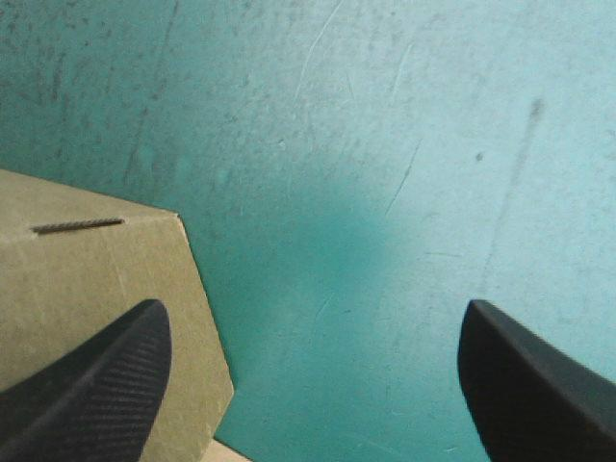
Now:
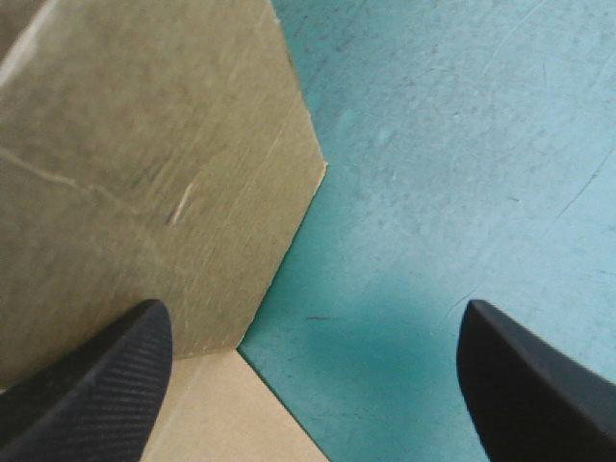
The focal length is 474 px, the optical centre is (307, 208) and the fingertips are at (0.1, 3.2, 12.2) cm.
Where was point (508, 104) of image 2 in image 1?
[324, 122]
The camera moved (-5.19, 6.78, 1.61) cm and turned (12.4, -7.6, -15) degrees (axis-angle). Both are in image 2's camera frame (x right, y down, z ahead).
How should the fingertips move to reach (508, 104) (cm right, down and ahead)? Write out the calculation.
Match in image 1: (324, 122)
Lens distortion: small
Corrected for the turn = (324, 122) rotated by (-12.4, 7.6, 15) degrees = (395, 240)
Disparity in y = 240 − 104 = 136 px
Pixels from centre = 240 − 208 = 32 px
Depth = (focal length × move down − pixels from centre × move ahead) / disparity = (474 × 6.78 − 32 × 1.61) / 136 = (3213.72 − 51.52) / 136 = 3162.2 / 136 = 23.3 cm
Right of the camera = (x − centre x) × depth / focal length = (508 − 307) × 23.3 / 474 = 9.9 cm
Down from the camera = (y − centre y) × depth / focal length = (104 − 208) × 23.3 / 474 = -5.1 cm
Offset = (right, down, depth) − fingertips = (9.9, -5.1, 23.3) − (0.1, 3.2, 12.2) = (9.8, -8.3, 11.1) cm
Between the fingers? no
